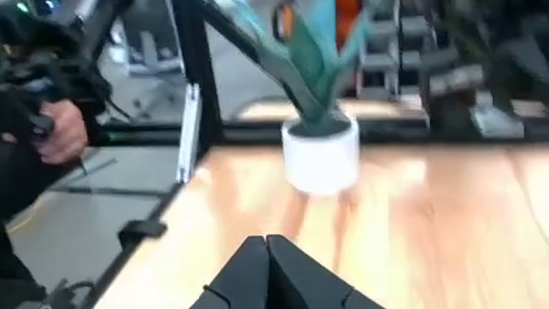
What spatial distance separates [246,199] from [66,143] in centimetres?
32.1

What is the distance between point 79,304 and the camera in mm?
403

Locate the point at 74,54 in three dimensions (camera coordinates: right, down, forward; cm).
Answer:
(-32.9, -16.5, 66.8)

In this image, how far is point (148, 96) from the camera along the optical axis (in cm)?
304.9

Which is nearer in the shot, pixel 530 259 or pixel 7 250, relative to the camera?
pixel 530 259

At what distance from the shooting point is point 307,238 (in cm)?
47.1

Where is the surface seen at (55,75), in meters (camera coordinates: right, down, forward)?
(-0.303, -0.110, 0.560)

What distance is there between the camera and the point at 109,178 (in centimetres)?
245.4

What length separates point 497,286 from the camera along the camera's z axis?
15.31 inches

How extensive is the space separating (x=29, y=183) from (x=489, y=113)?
2.383 feet

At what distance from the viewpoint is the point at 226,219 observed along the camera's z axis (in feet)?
1.702

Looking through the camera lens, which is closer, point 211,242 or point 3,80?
point 211,242

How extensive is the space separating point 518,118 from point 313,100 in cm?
30.8

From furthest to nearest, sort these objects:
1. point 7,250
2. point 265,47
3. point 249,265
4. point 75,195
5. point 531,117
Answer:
point 75,195, point 7,250, point 531,117, point 265,47, point 249,265

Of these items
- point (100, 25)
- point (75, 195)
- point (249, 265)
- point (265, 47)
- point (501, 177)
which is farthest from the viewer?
point (75, 195)

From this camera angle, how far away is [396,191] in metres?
0.538

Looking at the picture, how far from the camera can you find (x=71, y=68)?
0.681 m

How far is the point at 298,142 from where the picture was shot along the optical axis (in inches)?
20.77

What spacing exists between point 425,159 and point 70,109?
0.532m

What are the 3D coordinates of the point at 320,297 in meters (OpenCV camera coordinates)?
(0.007, 0.024, 0.070)

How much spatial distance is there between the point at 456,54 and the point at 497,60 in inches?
1.29

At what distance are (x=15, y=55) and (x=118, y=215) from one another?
1.632 metres

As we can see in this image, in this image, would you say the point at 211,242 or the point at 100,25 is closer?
the point at 211,242
